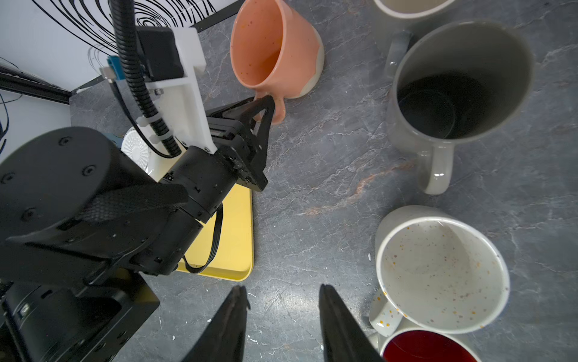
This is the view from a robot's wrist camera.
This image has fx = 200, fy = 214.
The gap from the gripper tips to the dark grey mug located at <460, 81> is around ten inches.
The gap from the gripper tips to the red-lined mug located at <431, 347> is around ten inches.
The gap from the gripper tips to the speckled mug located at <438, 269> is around nine inches.
